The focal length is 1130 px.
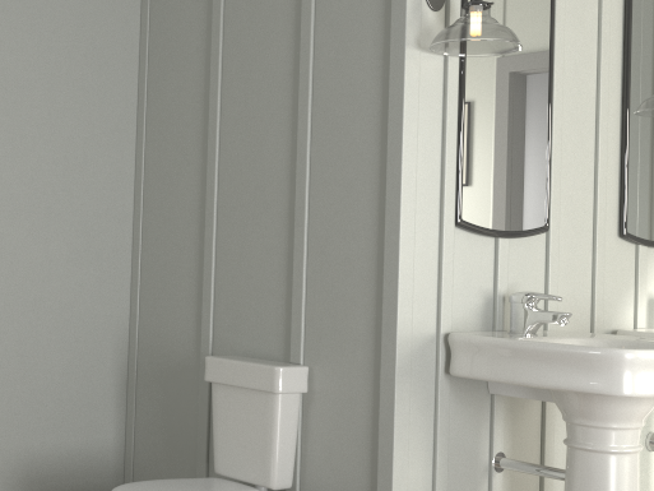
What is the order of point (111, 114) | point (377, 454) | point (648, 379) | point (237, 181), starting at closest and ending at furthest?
point (648, 379) < point (377, 454) < point (237, 181) < point (111, 114)

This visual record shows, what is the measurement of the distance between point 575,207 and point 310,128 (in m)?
0.88

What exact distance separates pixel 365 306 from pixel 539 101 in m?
0.84

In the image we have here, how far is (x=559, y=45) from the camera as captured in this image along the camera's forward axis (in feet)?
11.3

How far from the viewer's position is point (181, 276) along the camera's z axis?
3.61 m

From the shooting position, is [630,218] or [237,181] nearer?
[237,181]

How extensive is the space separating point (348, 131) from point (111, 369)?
4.05 ft

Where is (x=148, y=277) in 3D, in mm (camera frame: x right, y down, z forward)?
(-595, 108, 3738)

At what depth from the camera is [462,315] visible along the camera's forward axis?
3.17 metres

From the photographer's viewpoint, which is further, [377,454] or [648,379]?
[377,454]

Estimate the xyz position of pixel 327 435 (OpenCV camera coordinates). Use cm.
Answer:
(0, 52, 314)

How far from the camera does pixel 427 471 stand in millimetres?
3075

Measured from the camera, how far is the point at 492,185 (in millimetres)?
3232

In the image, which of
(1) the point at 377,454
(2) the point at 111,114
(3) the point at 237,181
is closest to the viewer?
(1) the point at 377,454

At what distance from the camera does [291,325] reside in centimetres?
324

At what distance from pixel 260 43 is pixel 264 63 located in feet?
0.21

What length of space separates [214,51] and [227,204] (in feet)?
1.60

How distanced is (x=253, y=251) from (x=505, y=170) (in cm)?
76

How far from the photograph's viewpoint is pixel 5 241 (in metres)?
3.44

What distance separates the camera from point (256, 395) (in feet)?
10.4

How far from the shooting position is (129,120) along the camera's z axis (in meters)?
3.78

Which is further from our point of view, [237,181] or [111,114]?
[111,114]

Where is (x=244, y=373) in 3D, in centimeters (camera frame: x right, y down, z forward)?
(-23, 36, 320)
